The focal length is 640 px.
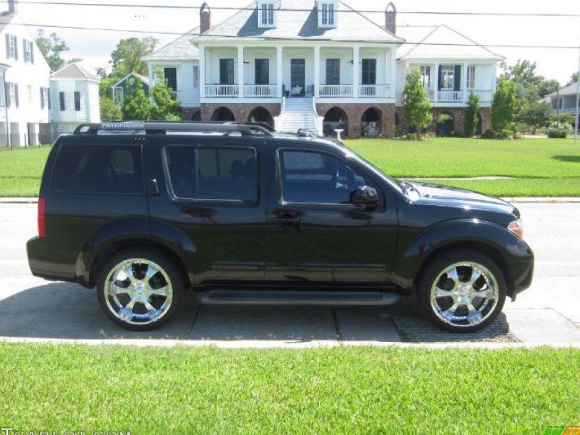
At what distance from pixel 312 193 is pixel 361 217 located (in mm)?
521

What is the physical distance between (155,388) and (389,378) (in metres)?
1.62

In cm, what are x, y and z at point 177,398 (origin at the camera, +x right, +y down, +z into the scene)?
(-73, 118, 417)

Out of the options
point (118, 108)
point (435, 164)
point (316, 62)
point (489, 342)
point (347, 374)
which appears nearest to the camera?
point (347, 374)

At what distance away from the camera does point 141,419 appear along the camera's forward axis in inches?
153

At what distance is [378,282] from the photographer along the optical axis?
613cm

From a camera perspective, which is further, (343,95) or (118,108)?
(118,108)

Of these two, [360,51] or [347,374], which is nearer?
[347,374]

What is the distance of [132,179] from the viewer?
6.19m

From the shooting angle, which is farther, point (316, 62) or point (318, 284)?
point (316, 62)

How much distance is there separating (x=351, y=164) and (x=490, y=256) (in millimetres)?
1610

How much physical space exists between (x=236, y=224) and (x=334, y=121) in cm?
4052

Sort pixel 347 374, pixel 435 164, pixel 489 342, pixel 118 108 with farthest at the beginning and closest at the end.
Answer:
1. pixel 118 108
2. pixel 435 164
3. pixel 489 342
4. pixel 347 374

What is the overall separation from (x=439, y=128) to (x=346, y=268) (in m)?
44.1

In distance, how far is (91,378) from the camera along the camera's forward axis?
450 centimetres

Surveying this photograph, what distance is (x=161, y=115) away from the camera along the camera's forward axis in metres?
40.9

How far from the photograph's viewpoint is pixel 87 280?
621cm

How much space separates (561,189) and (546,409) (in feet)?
49.3

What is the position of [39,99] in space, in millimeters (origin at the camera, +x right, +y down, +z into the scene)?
(-21222, -9956, 54448)

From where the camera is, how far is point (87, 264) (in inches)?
242

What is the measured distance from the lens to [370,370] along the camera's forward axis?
4.61 metres

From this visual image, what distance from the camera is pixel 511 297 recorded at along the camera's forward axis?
6114 mm

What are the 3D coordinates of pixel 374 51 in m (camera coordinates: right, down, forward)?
(5.73, -11.35, 43.53)
